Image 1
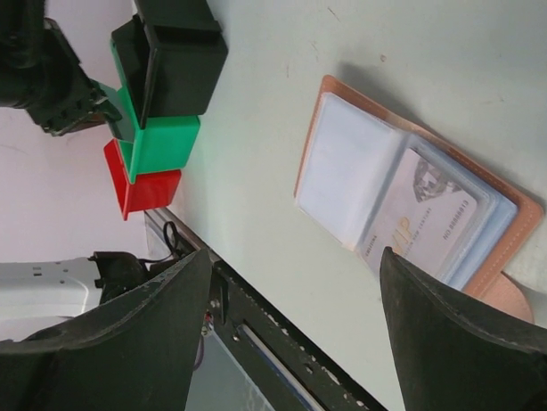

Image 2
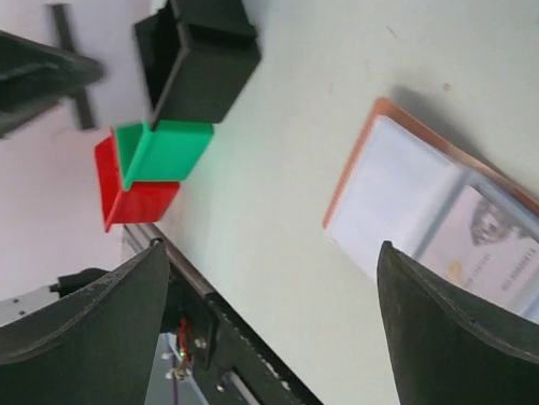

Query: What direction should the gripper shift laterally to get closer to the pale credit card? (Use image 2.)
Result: right
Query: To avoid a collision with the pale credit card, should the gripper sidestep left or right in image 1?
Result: left
